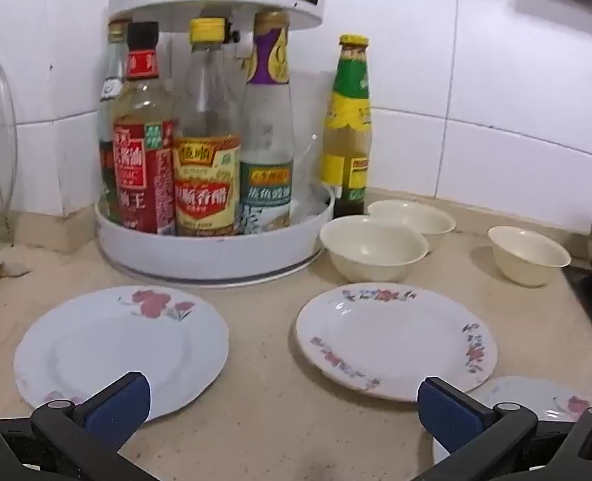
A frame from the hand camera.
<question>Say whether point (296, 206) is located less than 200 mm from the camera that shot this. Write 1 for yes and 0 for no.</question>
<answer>0</answer>
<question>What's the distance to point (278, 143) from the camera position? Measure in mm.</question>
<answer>About 406 mm.</answer>
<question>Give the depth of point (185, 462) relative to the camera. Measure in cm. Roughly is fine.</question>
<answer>About 22 cm.</answer>
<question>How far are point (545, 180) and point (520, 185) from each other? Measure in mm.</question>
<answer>About 42 mm.</answer>
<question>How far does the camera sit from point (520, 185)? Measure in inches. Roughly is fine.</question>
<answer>About 22 in.</answer>
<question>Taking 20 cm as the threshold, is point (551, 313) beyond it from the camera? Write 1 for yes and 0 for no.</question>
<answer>1</answer>
